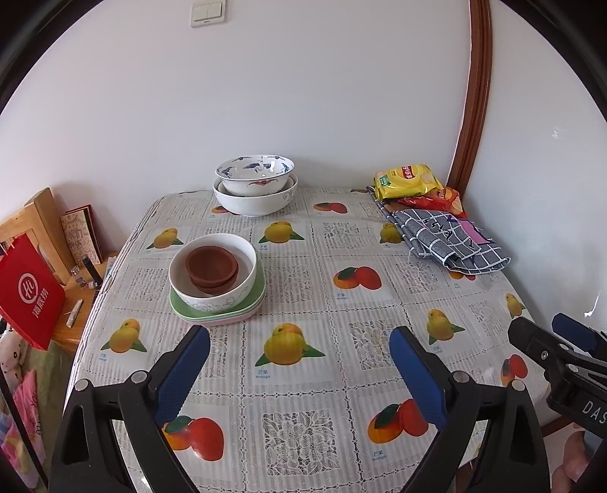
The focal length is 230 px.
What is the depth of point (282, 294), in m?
0.36
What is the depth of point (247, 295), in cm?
29.8
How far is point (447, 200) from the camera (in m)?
0.53
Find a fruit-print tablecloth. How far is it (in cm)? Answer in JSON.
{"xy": [322, 272], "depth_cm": 39.4}
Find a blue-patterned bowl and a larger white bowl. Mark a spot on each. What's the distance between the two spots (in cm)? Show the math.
Blue-patterned bowl: pixel (255, 172), depth ≈ 56.5 cm
Larger white bowl: pixel (255, 200), depth ≈ 44.4 cm
Offset across the image ≈ 11.5 cm
Depth offset = 56.5 − 44.4 = 12.1 cm
Total distance = √(offset across the image² + depth offset²) = √(11.5² + 12.1²) = 16.7 cm
